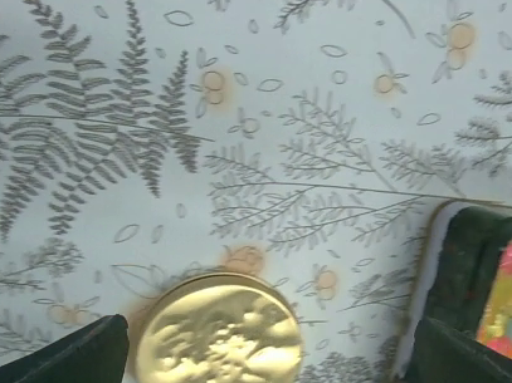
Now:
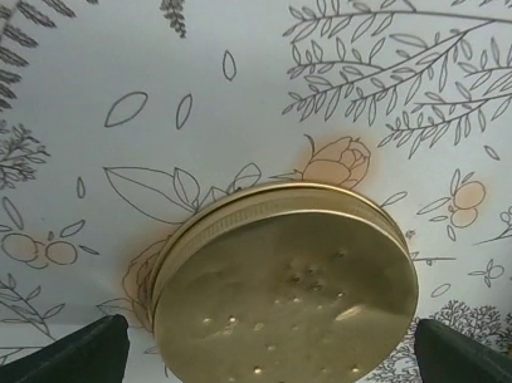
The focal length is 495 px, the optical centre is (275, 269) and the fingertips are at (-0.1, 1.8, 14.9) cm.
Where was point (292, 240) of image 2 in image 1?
[218, 305]
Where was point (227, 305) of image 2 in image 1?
[181, 349]
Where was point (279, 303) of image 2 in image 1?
[213, 348]
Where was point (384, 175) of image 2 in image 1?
[272, 267]
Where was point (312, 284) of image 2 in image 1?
[233, 335]
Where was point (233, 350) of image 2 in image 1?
out of view
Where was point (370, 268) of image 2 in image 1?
[268, 323]
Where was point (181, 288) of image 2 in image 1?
[153, 337]
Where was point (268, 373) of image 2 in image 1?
out of view
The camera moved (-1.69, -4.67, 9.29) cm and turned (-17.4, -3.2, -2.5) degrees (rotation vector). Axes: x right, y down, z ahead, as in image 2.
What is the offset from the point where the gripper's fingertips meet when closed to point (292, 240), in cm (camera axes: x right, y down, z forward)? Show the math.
Same point in image 1: (218, 305)
Lens distortion: small
Without the rotation = (218, 305) rotated by (17.4, 3.2, 2.5) degrees = (247, 151)
Parallax in y = 151 − 240 = -89 px
Pixels from centre = 151 − 269 = -118 px
Depth = (focal length × move down − pixels from centre × move ahead) ÷ parallax = (495 × (-4.67) − (-118) × 9.29) ÷ (-89) = (-2311.65 − (-1096.22)) ÷ (-89) = -1215.43 ÷ (-89) = 13.7 cm
Right of the camera = (x − centre x) × depth ÷ focal length = (292 − 275) × 13.7 ÷ 495 = 0.5 cm
Down from the camera = (y − centre y) × depth ÷ focal length = (240 − 269) × 13.7 ÷ 495 = -0.8 cm
Offset = (right, down, depth) − fingertips = (0.5, -0.8, 13.7) − (-0.1, 1.8, 14.9) = (0.6, -2.6, -1.2) cm
Would the fingertips close on that exact spot? no
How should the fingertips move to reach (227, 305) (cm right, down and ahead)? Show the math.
Same point in image 1: (181, 349)
Lens distortion: small
Without the rotation = (181, 349) rotated by (17.4, 3.2, 2.5) degrees = (210, 194)
Parallax in y = 194 − 305 = -111 px
Pixels from centre = 194 − 269 = -75 px
Depth = (focal length × move down − pixels from centre × move ahead) ÷ parallax = (495 × (-4.67) − (-75) × 9.29) ÷ (-111) = (-2311.65 − (-696.75)) ÷ (-111) = -1614.9 ÷ (-111) = 14.5 cm
Right of the camera = (x − centre x) × depth ÷ focal length = (227 − 275) × 14.5 ÷ 495 = -1.4 cm
Down from the camera = (y − centre y) × depth ÷ focal length = (305 − 269) × 14.5 ÷ 495 = 1.1 cm
Offset = (right, down, depth) − fingertips = (-1.4, 1.1, 14.5) − (-0.1, 1.8, 14.9) = (-1.3, -0.7, -0.4) cm
Would the fingertips close on that exact spot? yes
